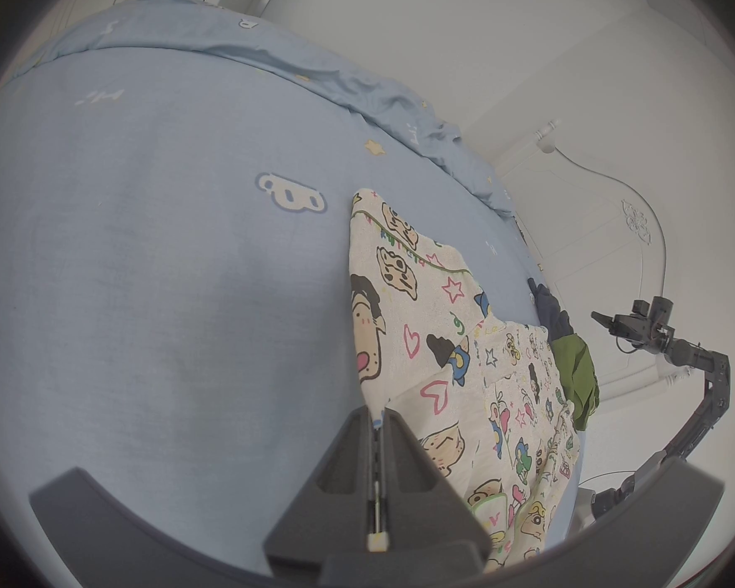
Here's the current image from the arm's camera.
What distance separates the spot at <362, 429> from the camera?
0.069 m

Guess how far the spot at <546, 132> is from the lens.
0.814 m

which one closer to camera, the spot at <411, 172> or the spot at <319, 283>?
the spot at <319, 283>

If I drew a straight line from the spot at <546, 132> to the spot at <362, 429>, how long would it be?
1.585 m

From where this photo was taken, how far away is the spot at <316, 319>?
0.114 m

